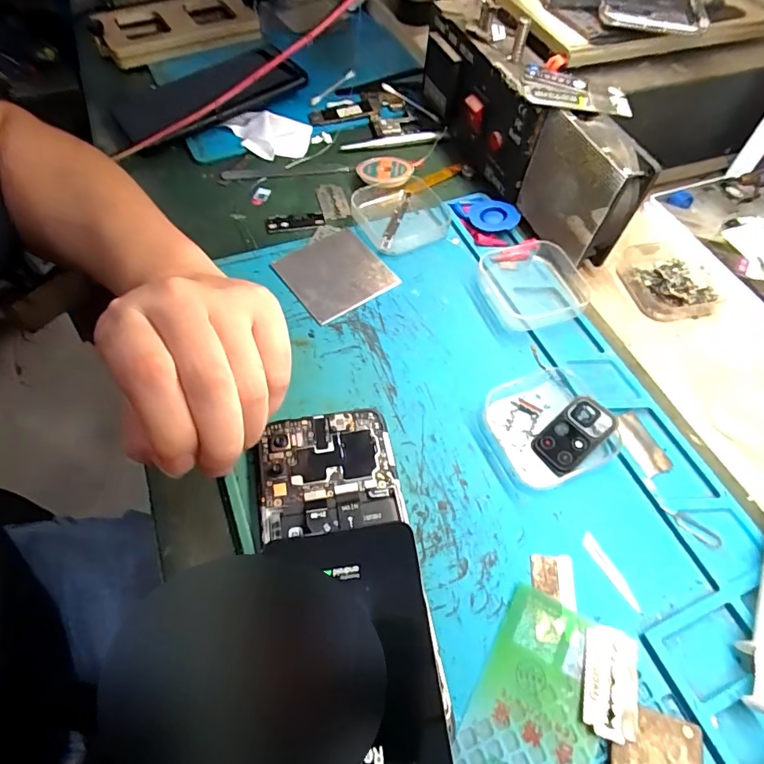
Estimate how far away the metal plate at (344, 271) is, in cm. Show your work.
Opposite edges: (272, 263), (400, 282)
Physical size ≈ 9.1 cm
Size in pixels = √((400 − 272)² + (282 − 263)²) = 129 px
Focal length ≈ 490 px
Distance = focal length × physical size ÷ size in pixels = 490 × 9.1 ÷ 129 = 34.6 cm
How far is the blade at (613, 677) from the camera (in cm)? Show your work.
Opposite edges: (613, 627), (609, 742)
Physical size ≈ 5.1 cm
Size in pixels = √((613 − 609)² + (742 − 627)²) = 115 px
Distance = focal length × physical size ÷ size in pixels = 490 × 5.1 ÷ 115 = 21.7 cm
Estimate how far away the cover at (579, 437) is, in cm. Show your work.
Opposite edges: (544, 464), (602, 406)
Physical size ≈ 4.6 cm
Size in pixels = √((602 − 544)² + (464 − 406)²) = 82 px
Distance = focal length × physical size ÷ size in pixels = 490 × 4.6 ÷ 82 = 27.5 cm
